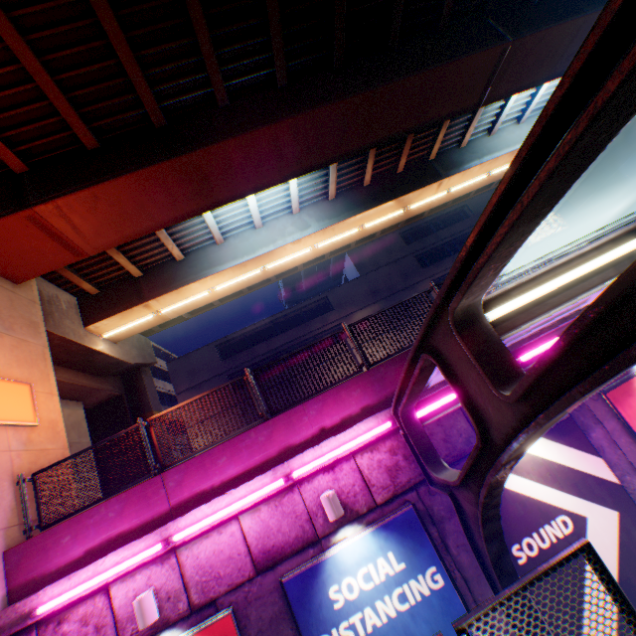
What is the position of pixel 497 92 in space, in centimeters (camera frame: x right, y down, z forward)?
(635, -797, 1126)

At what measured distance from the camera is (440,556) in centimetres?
561

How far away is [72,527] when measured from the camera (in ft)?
19.3

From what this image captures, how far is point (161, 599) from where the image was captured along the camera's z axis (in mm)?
5465

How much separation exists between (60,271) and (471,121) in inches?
687

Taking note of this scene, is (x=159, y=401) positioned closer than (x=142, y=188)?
No

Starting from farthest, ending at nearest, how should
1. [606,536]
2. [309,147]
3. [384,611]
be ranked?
[309,147] → [606,536] → [384,611]

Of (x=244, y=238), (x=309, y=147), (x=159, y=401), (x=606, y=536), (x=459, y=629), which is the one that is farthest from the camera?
(x=159, y=401)

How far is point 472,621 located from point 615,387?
22.1ft

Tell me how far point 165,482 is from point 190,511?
79 cm

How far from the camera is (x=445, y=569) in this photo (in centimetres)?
554

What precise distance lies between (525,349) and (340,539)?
16.1ft

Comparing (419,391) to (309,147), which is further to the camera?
(309,147)

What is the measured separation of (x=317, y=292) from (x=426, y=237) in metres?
27.4

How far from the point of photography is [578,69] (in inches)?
44.3

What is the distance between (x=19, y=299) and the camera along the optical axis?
8.95 m

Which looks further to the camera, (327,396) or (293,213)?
(293,213)

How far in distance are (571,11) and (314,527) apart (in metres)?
16.4

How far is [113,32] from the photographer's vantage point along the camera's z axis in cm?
657

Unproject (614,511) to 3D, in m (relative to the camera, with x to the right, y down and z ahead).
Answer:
(5.41, 3.53, 5.80)

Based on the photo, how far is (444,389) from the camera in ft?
18.9

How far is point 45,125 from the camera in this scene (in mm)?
7520

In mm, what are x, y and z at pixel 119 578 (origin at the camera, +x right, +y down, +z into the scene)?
(-3473, 4569, 5570)
